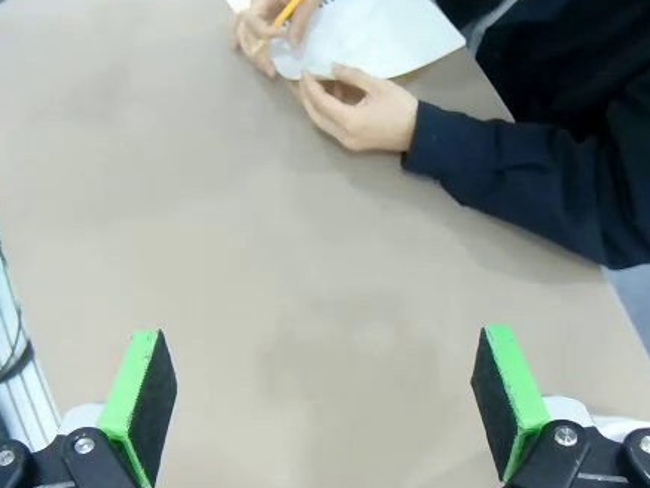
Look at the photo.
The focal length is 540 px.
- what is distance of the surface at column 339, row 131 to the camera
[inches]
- About 21.0 inches
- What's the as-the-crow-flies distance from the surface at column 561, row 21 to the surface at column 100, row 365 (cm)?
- About 58.9 centimeters
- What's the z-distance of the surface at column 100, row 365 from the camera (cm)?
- About 52.7 centimeters
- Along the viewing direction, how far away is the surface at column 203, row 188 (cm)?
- About 56.3 centimeters
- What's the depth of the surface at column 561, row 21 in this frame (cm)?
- About 47.3 centimeters
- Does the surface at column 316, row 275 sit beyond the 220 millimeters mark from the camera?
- Yes
